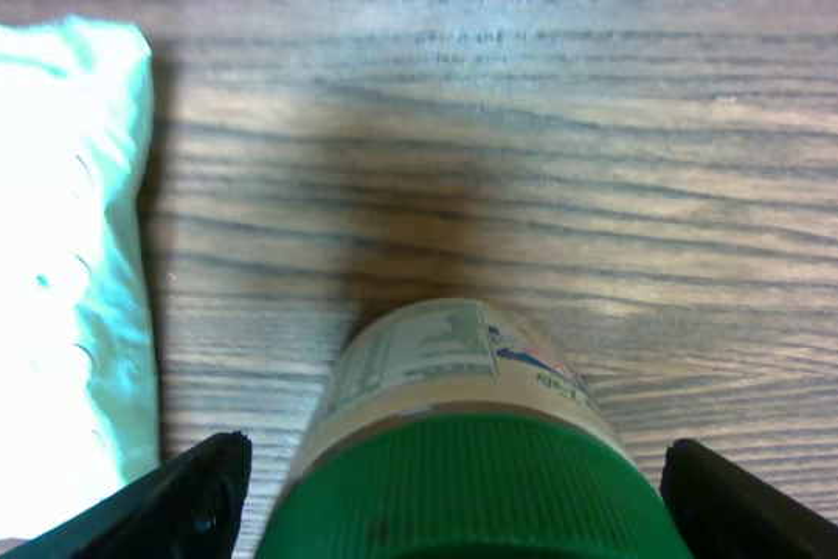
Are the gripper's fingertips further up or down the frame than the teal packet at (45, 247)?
Down.

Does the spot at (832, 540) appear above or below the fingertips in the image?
Below.

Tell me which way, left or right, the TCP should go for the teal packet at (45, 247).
Left.

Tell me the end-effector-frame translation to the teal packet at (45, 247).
Left 0.08 meters, up 0.04 meters and forward 0.02 meters.

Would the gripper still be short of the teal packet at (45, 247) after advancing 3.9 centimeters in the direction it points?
No.

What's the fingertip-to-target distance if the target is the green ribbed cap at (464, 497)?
About 0.04 meters.

